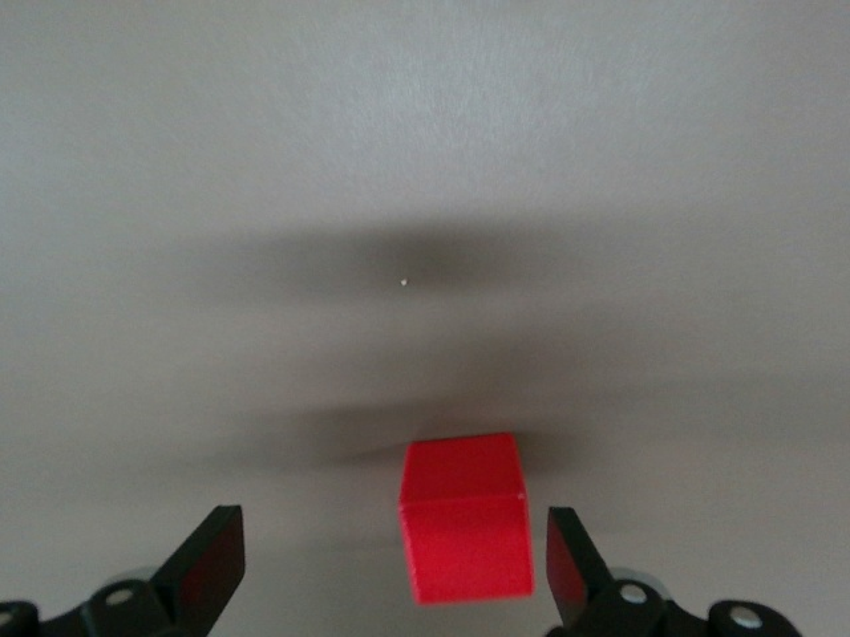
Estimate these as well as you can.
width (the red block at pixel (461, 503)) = 0.048 m
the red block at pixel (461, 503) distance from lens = 0.195 m
